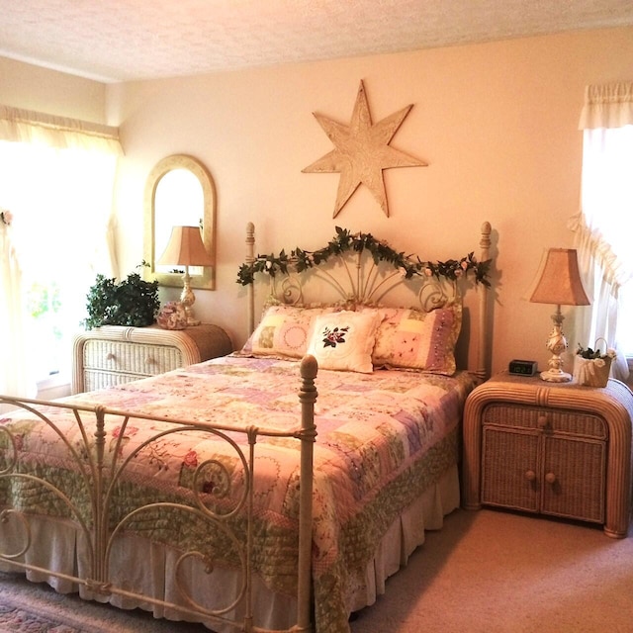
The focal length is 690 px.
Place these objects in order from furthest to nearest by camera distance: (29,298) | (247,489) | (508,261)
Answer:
(29,298)
(508,261)
(247,489)

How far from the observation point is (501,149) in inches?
147

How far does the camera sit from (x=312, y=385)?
1971 millimetres

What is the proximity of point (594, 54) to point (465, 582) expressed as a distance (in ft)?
8.58

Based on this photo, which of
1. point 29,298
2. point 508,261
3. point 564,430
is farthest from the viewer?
point 29,298

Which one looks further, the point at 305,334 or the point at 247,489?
the point at 305,334

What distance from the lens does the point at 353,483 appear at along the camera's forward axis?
227cm

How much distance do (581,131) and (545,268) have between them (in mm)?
784

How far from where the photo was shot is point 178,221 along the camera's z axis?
474 cm

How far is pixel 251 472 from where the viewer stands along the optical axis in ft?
6.68

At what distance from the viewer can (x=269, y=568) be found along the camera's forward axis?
2.04 m

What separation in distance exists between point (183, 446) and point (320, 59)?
2.74m

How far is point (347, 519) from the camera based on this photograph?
2195 mm

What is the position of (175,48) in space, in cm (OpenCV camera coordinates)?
(-81, -153, 395)

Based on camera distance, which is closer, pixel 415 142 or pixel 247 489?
pixel 247 489

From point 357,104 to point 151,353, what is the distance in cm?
196

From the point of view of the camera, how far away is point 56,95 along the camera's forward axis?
14.8ft

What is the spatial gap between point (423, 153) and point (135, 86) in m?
2.17

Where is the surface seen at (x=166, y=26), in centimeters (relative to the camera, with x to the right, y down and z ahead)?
(-77, -149, 354)

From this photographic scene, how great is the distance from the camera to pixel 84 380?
450 cm

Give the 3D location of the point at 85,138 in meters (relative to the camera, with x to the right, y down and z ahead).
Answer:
(-1.53, -1.18, 4.57)

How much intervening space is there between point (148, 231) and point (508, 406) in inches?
109

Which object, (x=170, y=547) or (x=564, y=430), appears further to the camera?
(x=564, y=430)
